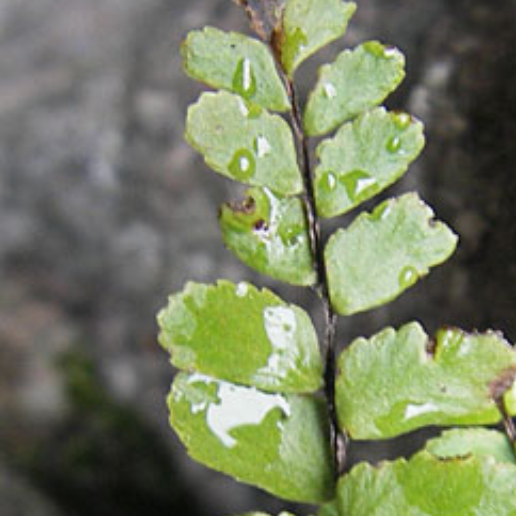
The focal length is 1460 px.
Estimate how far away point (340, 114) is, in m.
0.056
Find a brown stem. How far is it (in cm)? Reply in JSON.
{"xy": [320, 282], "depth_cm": 5.7}
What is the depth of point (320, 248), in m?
0.057
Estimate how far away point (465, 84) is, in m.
0.073
